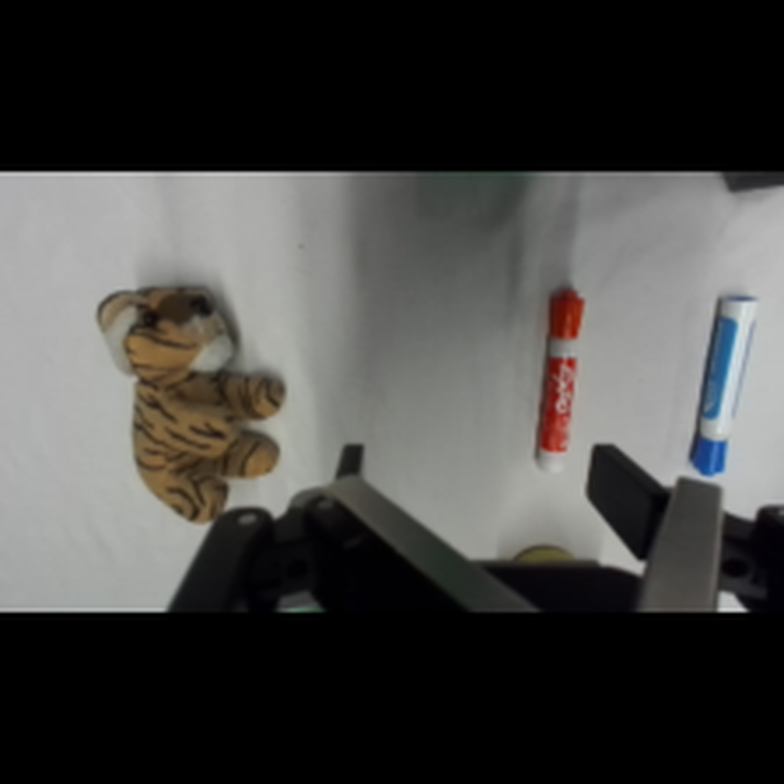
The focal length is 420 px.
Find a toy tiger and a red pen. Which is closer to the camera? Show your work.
Toy tiger: pixel (190, 435), depth ≈ 24.2 cm
Red pen: pixel (568, 309), depth ≈ 27.2 cm
Comparison: 24.2 < 27.2
Closer: toy tiger
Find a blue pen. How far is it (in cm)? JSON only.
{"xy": [736, 320], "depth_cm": 27.7}
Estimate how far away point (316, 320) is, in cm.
28.1
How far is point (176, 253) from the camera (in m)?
0.267
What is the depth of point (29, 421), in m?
0.303
